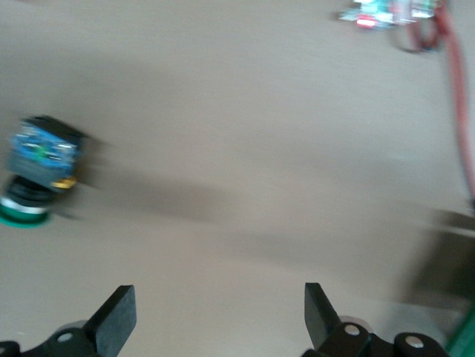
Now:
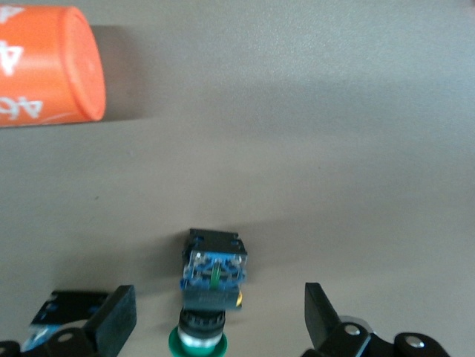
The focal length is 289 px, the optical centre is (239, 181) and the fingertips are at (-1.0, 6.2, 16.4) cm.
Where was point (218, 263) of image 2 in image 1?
[48, 142]
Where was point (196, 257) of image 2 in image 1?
[28, 129]
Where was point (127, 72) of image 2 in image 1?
out of view
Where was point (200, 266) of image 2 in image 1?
[28, 137]
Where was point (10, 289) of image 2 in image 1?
out of view
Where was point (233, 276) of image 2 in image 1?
[55, 157]
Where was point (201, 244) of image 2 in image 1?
[39, 121]
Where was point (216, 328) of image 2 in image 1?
[35, 199]
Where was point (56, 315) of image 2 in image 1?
out of view
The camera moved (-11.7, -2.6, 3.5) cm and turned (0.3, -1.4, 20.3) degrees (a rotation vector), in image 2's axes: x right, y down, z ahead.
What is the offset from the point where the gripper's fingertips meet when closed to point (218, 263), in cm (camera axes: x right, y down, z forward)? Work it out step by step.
Match in image 1: (48, 142)
Lens distortion: small
With the camera's turn undone = (48, 142) rotated by (-0.3, 1.4, -20.3) degrees = (57, 210)
Shift in x = 57 - 218 = -161 px
Pixels from centre = 57 - 239 = -182 px
Depth = (focal length * move right - pixels from centre * move ahead) / shift = (289 * (-11.7) - (-182) * 3.5) / (-161) = (-3381.3 - (-637)) / (-161) = -2744.3 / (-161) = 17.0 cm
Right of the camera = (x - centre x) * depth / focal length = (218 - 239) * 17.0 / 289 = -1.2 cm
Down from the camera = (y - centre y) * depth / focal length = (263 - 181) * 17.0 / 289 = 4.8 cm
Offset = (right, down, depth) - fingertips = (-1.2, 4.8, 17.0) - (-1.0, 6.2, 16.4) = (-0.2, -1.4, 0.6) cm
Would closing now pinch that exact spot? maybe
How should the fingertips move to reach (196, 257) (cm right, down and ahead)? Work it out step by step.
Match in image 1: (28, 129)
Lens distortion: small
With the camera's turn undone = (28, 129) rotated by (-0.3, 1.4, -20.3) degrees = (34, 205)
Shift in x = 34 - 196 = -162 px
Pixels from centre = 34 - 239 = -205 px
Depth = (focal length * move right - pixels from centre * move ahead) / shift = (289 * (-11.7) - (-205) * 3.5) / (-162) = (-3381.3 - (-717.5)) / (-162) = -2663.8 / (-162) = 16.4 cm
Right of the camera = (x - centre x) * depth / focal length = (196 - 239) * 16.4 / 289 = -2.4 cm
Down from the camera = (y - centre y) * depth / focal length = (257 - 181) * 16.4 / 289 = 4.3 cm
Offset = (right, down, depth) - fingertips = (-2.4, 4.3, 16.4) - (-1.0, 6.2, 16.4) = (-1.4, -1.9, 0.0) cm
Would closing now pinch that exact spot? no
